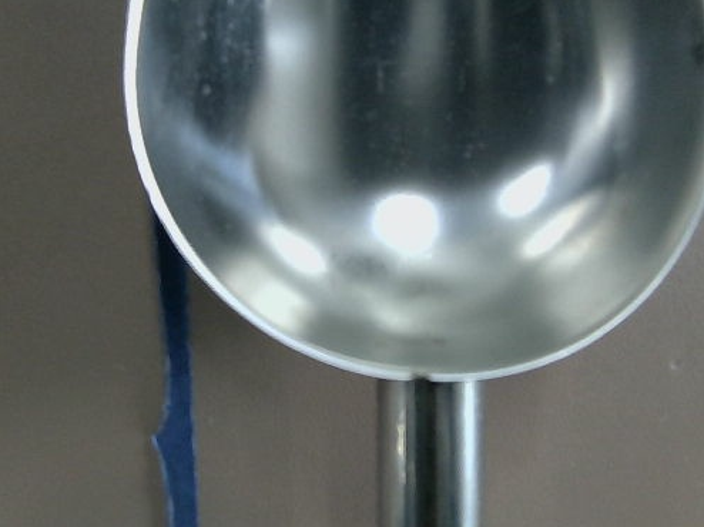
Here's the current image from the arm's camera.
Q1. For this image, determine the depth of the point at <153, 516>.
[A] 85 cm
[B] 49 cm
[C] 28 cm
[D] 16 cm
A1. [D] 16 cm

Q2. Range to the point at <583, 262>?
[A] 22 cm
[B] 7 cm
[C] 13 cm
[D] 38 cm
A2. [C] 13 cm

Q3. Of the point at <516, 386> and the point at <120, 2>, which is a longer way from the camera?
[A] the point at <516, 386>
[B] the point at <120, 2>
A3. [A] the point at <516, 386>

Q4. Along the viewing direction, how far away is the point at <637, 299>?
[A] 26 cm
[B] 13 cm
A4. [B] 13 cm

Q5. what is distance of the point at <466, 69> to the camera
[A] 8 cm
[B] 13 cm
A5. [B] 13 cm

